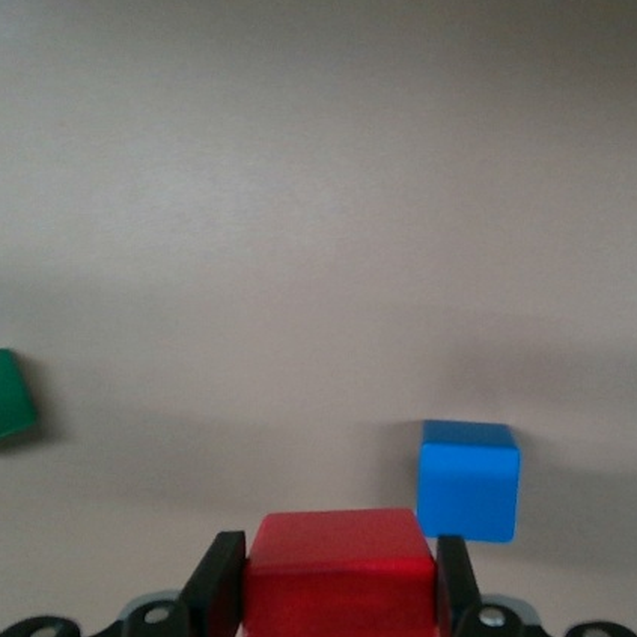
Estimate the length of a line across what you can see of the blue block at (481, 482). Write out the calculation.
Physical span ~ 4.8 cm
Edge pixels: (418, 477), (518, 485)
Apparent span = sqrt((518 - 418)**2 + (485 - 477)**2) = 100 px
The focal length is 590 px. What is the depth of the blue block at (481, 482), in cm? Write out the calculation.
Depth = focal length * physical span / apparent span = 590 * 4.8 / 100 = 28.3 cm
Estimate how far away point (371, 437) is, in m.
0.33
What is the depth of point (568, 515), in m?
0.33
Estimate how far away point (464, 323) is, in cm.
32.0
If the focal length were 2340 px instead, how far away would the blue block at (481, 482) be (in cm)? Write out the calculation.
Depth = focal length * physical span / apparent span = 2340 * 4.8 / 100 = 112.3 cm
